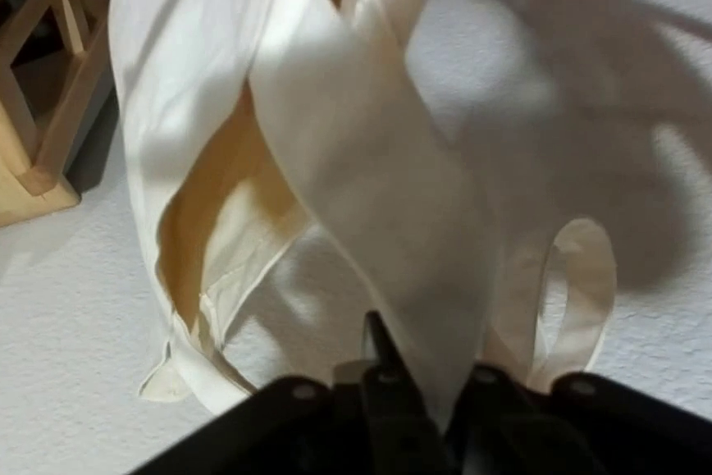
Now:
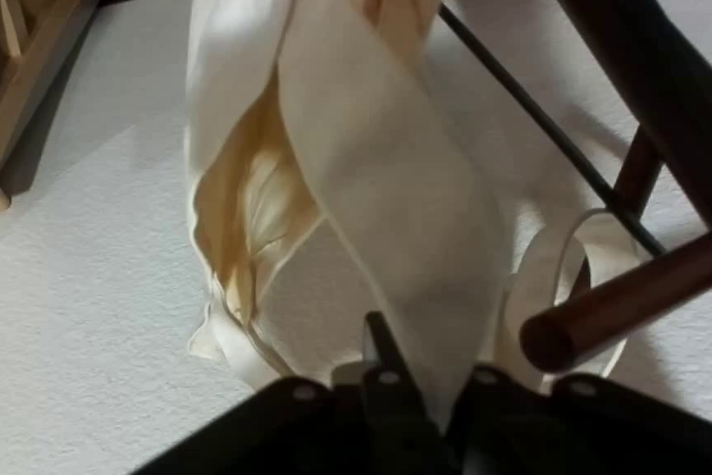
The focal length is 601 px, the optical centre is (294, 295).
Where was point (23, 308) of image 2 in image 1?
[100, 296]
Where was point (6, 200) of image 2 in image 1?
[77, 196]
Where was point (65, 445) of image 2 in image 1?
[155, 431]
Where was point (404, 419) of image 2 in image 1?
on the gripper
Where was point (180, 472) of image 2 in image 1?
on the gripper
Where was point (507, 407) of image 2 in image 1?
on the gripper
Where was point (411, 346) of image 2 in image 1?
on the gripper
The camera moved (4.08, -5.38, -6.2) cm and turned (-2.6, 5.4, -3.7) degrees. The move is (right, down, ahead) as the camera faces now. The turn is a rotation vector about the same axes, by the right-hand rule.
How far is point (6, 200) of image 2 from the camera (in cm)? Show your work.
Match in image 1: (77, 196)
Lens distortion: small
Corrected for the turn = (77, 196) rotated by (2.6, -5.4, 3.7) degrees = (16, 147)
Disparity in y = 147 - 200 = -53 px
Pixels from centre = 147 - 295 = -148 px
Depth = (focal length · move down - pixels from centre · move ahead) / disparity = (601 · (-5.38) - (-148) · (-6.2)) / (-53) = (-3233.38 - 917.6) / (-53) = -4150.98 / (-53) = 78.3 cm
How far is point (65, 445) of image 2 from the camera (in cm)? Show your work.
Match in image 1: (155, 431)
Lens distortion: small
Corrected for the turn = (155, 431) rotated by (2.6, -5.4, 3.7) degrees = (88, 395)
Disparity in y = 395 - 445 = -50 px
Pixels from centre = 395 - 295 = 100 px
Depth = (focal length · move down - pixels from centre · move ahead) / disparity = (601 · (-5.38) - 100 · (-6.2)) / (-50) = (-3233.38 - (-620)) / (-50) = -2613.38 / (-50) = 52.3 cm
